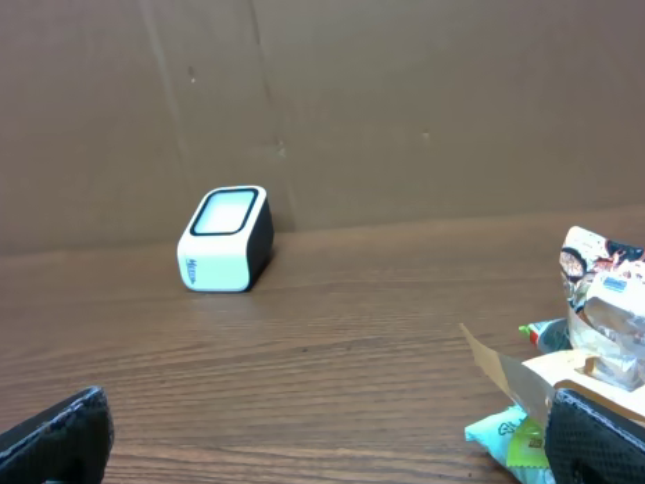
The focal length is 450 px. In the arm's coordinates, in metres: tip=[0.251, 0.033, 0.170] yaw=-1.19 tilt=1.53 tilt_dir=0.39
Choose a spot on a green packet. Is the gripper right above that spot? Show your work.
Green packet: at (526, 455)
Where the gripper would land: below the image
Error right in the image ≈ 0.077 m
Error up in the image ≈ 0.077 m
Image right, in the arm's axes = (cos(yaw), sin(yaw)) = (cos(-1.19), sin(-1.19)) = (0.372, -0.928)
Image up, in the arm's axes = (-sin(yaw), cos(yaw)) = (0.928, 0.372)
Move = error right × image right + error up × image up = 0.077 × (0.372, -0.928) + 0.077 × (0.928, 0.372) = (0.100, -0.043) m
Goal = tip + move = (0.251, 0.033) + (0.100, -0.043) = (0.351, -0.010) m
Length of the move = √(0.100² + (-0.043)²) = 0.109 m
Lined up (within 0.02 m)? 0.109 ≥ 0.02, so no
